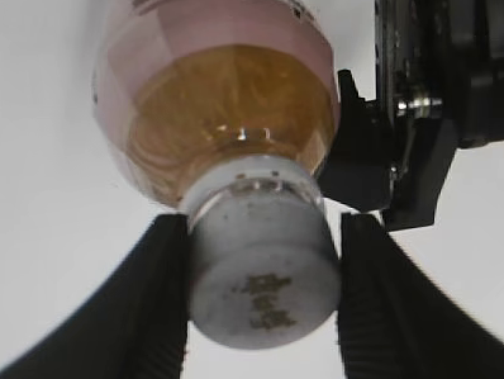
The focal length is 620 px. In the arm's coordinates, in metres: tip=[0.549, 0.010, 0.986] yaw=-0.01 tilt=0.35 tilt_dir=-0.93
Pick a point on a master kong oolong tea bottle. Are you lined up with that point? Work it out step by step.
Master kong oolong tea bottle: at (213, 114)
Where the gripper would land: (266, 265)
Gap right in the picture ~ -0.005 m
Gap up in the picture ~ 0.016 m
Picture right, in the arm's axes = (cos(yaw), sin(yaw)) = (cos(-0.01), sin(-0.01)) = (1.000, -0.010)
Picture up, in the arm's axes = (-sin(yaw), cos(yaw)) = (0.010, 1.000)
Move = gap right * picture right + gap up * picture up = -0.005 * (1.000, -0.010) + 0.016 * (0.010, 1.000) = (-0.005, 0.016) m
New position = tip + move = (0.549, 0.010) + (-0.005, 0.016) = (0.544, 0.026) m
Distance to move = sqrt((-0.005)**2 + 0.016**2) = 0.017 m
Lined up (within 0.02 m)? 0.017 < 0.02, so yes
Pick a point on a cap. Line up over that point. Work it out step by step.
Cap: at (264, 279)
Where the gripper would land: (266, 265)
Gap right in the picture ~ -0.003 m
Gap up in the picture ~ 0.011 m (measured parallel to the ground, though from here the point appears below the landing spot)
Picture right, in the arm's axes = (cos(yaw), sin(yaw)) = (cos(-0.01), sin(-0.01)) = (1.000, -0.010)
Picture up, in the arm's axes = (-sin(yaw), cos(yaw)) = (0.010, 1.000)
Move = gap right * picture right + gap up * picture up = -0.003 * (1.000, -0.010) + 0.011 * (0.010, 1.000) = (-0.003, 0.011) m
New position = tip + move = (0.549, 0.010) + (-0.003, 0.011) = (0.546, 0.021) m
Distance to move = sqrt((-0.003)**2 + 0.011**2) = 0.011 m
Lined up before the move (within 0.02 m)? 0.011 < 0.02, so yes
